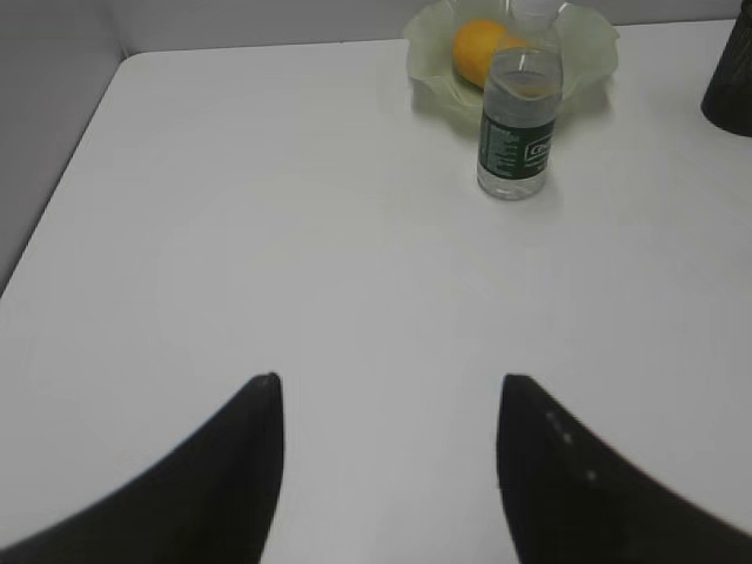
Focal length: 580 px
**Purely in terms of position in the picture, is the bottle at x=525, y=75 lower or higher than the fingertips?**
higher

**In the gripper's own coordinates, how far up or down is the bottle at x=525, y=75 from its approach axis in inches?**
1.9 inches up

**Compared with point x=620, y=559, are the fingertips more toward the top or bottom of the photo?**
top

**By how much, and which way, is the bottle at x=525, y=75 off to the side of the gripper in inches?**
4.1 inches right

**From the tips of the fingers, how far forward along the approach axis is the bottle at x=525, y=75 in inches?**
13.5 inches

